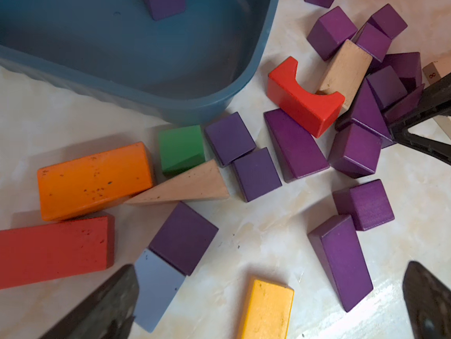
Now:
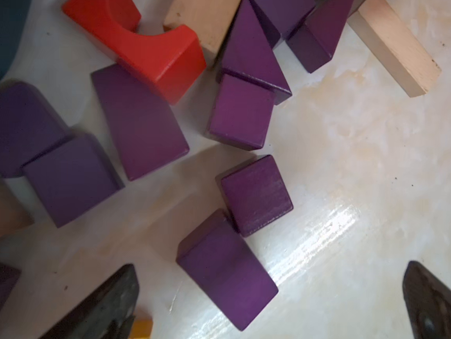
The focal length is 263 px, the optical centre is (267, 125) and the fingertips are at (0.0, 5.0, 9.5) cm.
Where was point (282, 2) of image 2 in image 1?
[386, 85]
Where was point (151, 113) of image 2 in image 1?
[304, 140]
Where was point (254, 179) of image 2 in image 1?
[370, 192]
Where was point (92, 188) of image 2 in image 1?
[268, 180]
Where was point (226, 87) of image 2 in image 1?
[353, 132]
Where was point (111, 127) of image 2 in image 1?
[275, 146]
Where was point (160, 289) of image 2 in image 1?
[294, 264]
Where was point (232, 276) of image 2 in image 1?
[348, 262]
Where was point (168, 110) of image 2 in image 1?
[313, 140]
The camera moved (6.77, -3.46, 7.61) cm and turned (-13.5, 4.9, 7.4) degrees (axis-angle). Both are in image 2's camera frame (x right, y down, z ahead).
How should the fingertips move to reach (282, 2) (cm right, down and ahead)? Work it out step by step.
In image 1: (386, 85)
Lens distortion: small
With the camera's turn undone = (386, 85) rotated by (13.5, -4.9, -7.4) degrees = (357, 6)
Parallax in x = 357 - 282 = 75 px
Pixels from centre = 357 - 267 = 90 px
Depth = (focal length * move right - pixels from centre * move ahead) / parallax = (263 * 6.77 - 90 * 7.61) / 75 = (1780.51 - 684.9) / 75 = 1095.61 / 75 = 14.6 cm
Right of the camera ≈ 0.8 cm
Down from the camera ≈ -6.4 cm
From the fingertips = (right, down, depth) - fingertips = (0.8, -6.4, 14.6) - (0.0, 5.0, 9.5) = (0.8, -11.4, 5.1) cm
Between the fingers? no
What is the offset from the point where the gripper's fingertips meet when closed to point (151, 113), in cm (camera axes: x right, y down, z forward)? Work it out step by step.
In image 1: (304, 140)
Lens distortion: small
With the camera's turn undone = (304, 140) rotated by (13.5, -4.9, -7.4) degrees = (279, 74)
Parallax in x = 279 - 151 = 128 px
Pixels from centre = 279 - 267 = 12 px
Depth = (focal length * move right - pixels from centre * move ahead) / parallax = (263 * 6.77 - 12 * 7.61) / 128 = (1780.51 - 91.32) / 128 = 1689.19 / 128 = 13.2 cm
Right of the camera = (x - centre x) * depth / focal length = (151 - 267) * 13.2 / 263 = -5.8 cm
Down from the camera = (y - centre y) * depth / focal length = (113 - 125) * 13.2 / 263 = -0.6 cm
From the fingertips = (right, down, depth) - fingertips = (-5.8, -0.6, 13.2) - (0.0, 5.0, 9.5) = (-5.8, -5.6, 3.7) cm
Between the fingers? no
